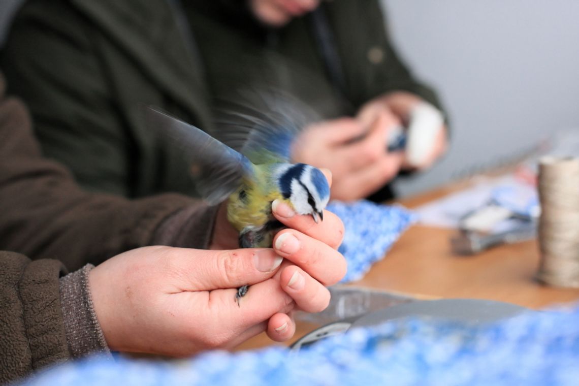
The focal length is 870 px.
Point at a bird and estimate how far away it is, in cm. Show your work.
Location: (249, 162)
Endpoints: (154, 107), (315, 221)
Span in the image = √((315 − 154)² + (221 − 107)²) = 197 px
Real span ≈ 9.9 cm
Depth = focal length × real span / span in the image = 870 × 9.9 / 197 = 43.7 cm
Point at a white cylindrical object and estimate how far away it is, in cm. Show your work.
Location: (422, 132)
Endpoints: (414, 165), (429, 103)
Span in the image = √((429 − 414)² + (165 − 103)²) = 64 px
Real span ≈ 6.2 cm
Depth = focal length × real span / span in the image = 870 × 6.2 / 64 = 84.3 cm
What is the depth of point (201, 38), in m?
0.996
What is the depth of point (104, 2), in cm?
82.6
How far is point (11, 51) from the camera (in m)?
0.828
